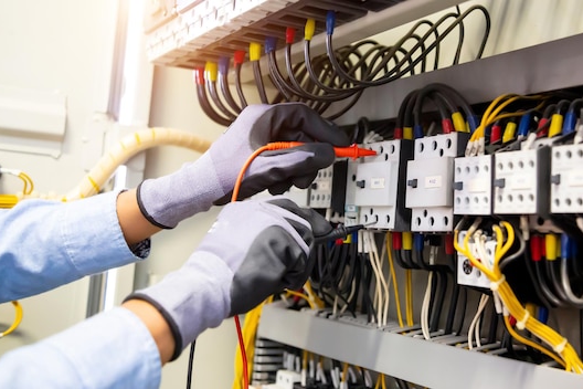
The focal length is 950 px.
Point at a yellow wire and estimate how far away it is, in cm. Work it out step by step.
Position in the image: (519, 307)
Opposite edges: (455, 230), (580, 372)
Size in the image = √((580 − 455)² + (372 − 230)²) = 189 px
True size ≈ 17.0 cm
Distance = focal length × true size ÷ size in the image = 950 × 17.0 ÷ 189 = 85.4 cm
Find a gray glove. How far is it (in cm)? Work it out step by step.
Position in the image: (232, 158)
Opposite edges: (141, 209), (334, 125)
Size in the image = √((334 − 141)² + (209 − 125)²) = 210 px
True size ≈ 20.8 cm
Distance = focal length × true size ÷ size in the image = 950 × 20.8 ÷ 210 = 94.1 cm
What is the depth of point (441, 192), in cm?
90.5
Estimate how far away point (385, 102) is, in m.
1.042
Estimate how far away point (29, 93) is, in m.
1.190
